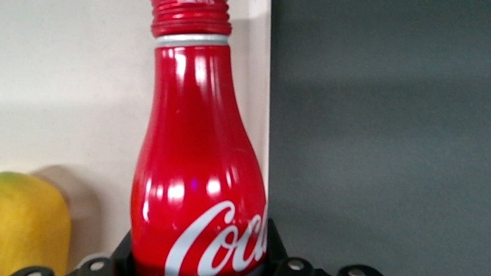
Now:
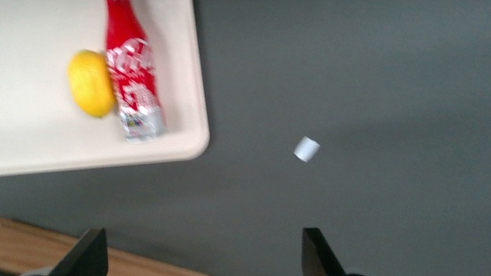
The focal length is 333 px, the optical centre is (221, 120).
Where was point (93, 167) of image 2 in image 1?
out of view
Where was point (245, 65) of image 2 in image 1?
[362, 226]
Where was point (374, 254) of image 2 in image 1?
out of view
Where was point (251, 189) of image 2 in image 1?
out of view
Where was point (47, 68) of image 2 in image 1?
out of view
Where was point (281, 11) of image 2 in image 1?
[457, 122]
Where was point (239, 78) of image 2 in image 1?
[346, 250]
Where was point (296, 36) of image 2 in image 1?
[481, 177]
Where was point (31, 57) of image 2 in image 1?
out of view
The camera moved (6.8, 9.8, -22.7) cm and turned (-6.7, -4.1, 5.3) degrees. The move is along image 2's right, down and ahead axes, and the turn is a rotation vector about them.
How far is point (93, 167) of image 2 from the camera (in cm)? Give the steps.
Same point in image 1: out of view, so can't triangulate
Estimated depth ≈ 45.6 cm
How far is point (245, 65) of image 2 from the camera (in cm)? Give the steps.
Same point in image 1: (362, 226)
Lens distortion: small
With the camera's turn undone = (362, 226) rotated by (6.7, 4.1, -5.3) degrees = (394, 173)
Disparity in x = 394 - 245 = 149 px
Pixels from centre = 394 - 221 = 173 px
Depth = (focal length · move right - pixels from centre · move ahead) / disparity = (333 · 6.8 - 173 · (-22.7)) / 149 = (2264.4 - (-3927.1)) / 149 = 6191.5 / 149 = 41.6 cm
